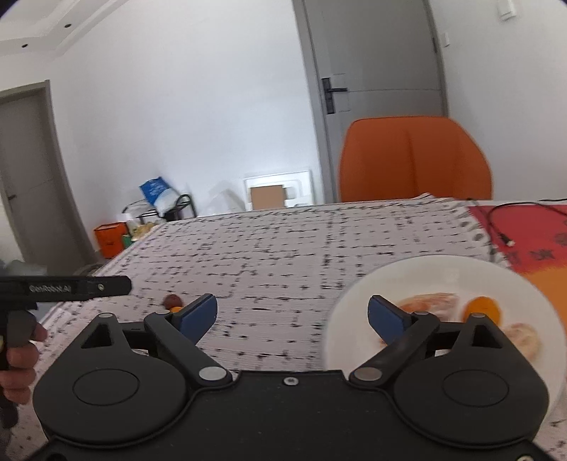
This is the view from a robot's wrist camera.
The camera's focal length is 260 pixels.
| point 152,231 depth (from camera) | 1.9 feet |
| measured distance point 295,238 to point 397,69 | 4.9 feet |
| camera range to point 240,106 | 5.2 feet |
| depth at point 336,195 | 5.7 feet |
